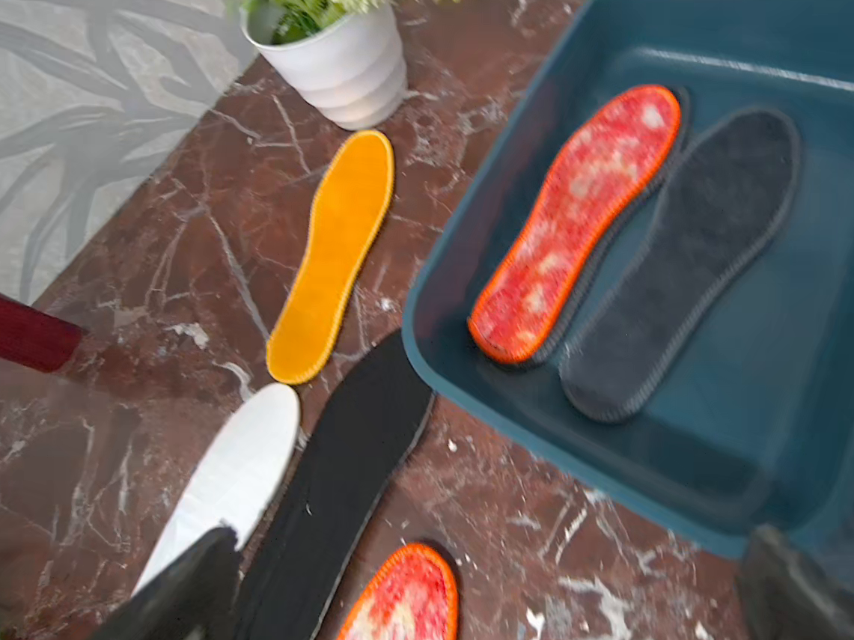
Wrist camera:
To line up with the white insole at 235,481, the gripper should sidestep left.
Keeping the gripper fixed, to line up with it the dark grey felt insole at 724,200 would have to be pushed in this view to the left.
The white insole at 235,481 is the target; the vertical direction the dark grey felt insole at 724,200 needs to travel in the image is down.
